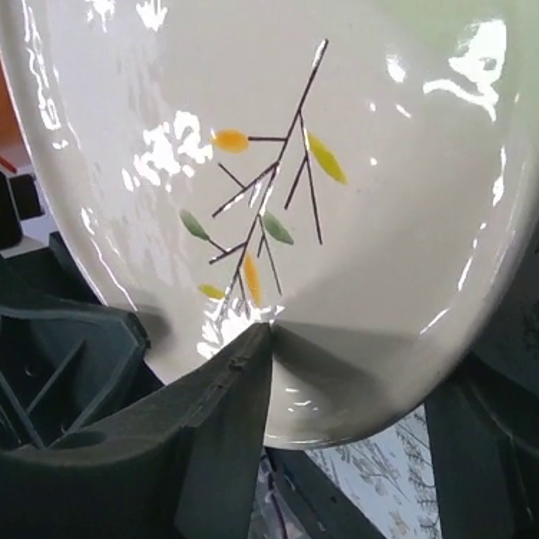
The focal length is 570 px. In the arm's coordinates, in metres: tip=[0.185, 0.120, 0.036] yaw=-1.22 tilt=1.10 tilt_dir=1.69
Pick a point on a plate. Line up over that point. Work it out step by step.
Plate: at (288, 113)
Where the gripper would land: (346, 332)
Gap right in the picture ~ -0.026 m
Gap up in the picture ~ 0.051 m
Picture right, in the arm's axes = (cos(yaw), sin(yaw)) = (cos(-1.22), sin(-1.22)) = (0.344, -0.939)
Picture up, in the arm's axes = (-sin(yaw), cos(yaw)) = (0.939, 0.344)
Move = gap right * picture right + gap up * picture up = -0.026 * (0.344, -0.939) + 0.051 * (0.939, 0.344) = (0.039, 0.042) m
Goal = tip + move = (0.185, 0.120) + (0.039, 0.042) = (0.224, 0.162) m
Distance to move = sqrt(0.039**2 + 0.042**2) = 0.057 m
Already lined up (within 0.02 m)? 0.057 >= 0.02, so no
